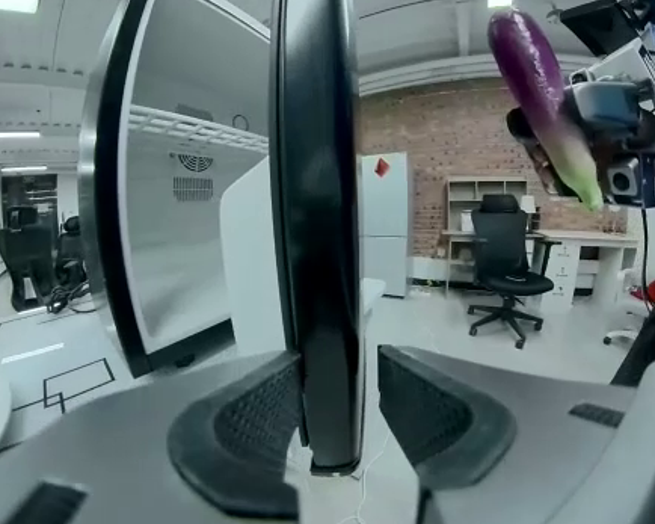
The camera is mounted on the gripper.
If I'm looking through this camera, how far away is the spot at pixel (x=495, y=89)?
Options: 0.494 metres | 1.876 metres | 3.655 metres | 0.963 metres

1.876 metres

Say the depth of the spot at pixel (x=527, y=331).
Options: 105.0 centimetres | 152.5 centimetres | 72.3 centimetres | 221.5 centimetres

152.5 centimetres

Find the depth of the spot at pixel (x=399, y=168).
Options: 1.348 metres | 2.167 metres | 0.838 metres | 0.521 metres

2.167 metres

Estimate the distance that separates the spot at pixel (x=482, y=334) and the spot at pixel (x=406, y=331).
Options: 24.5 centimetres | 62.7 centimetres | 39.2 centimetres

62.7 centimetres

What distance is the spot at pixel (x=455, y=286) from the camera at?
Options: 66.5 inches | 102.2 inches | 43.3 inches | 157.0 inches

102.2 inches

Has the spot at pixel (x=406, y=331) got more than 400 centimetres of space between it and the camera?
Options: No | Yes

No

